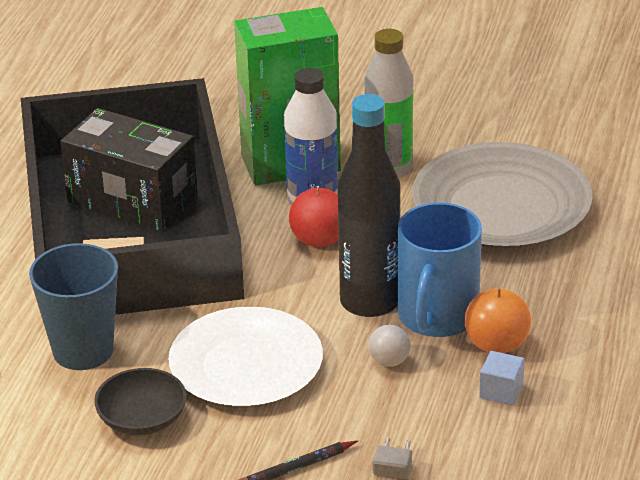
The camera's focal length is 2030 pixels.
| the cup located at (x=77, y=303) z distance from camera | 188 centimeters |
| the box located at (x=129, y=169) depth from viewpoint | 208 centimeters |
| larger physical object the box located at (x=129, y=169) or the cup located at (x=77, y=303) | the box |
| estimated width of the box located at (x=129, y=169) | 10 centimeters |
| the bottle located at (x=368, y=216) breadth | 6 centimeters |
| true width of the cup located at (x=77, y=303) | 7 centimeters |
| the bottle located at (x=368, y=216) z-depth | 192 centimeters |
